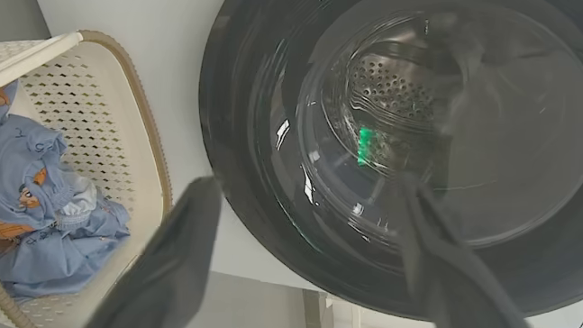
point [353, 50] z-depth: 16.8 inches
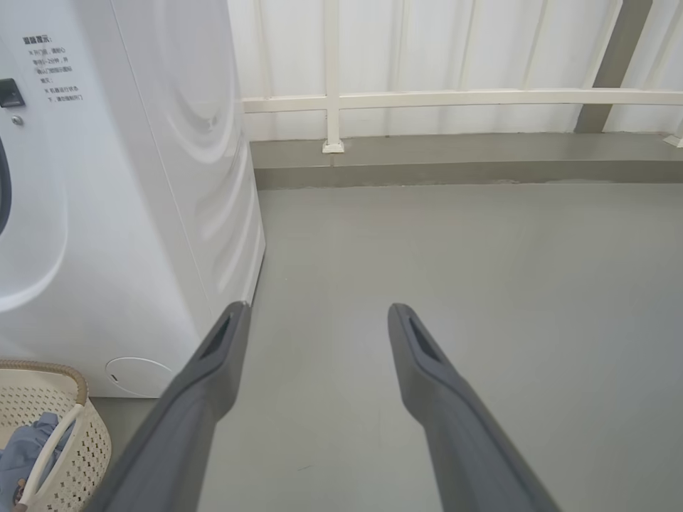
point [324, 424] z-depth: 19.2 inches
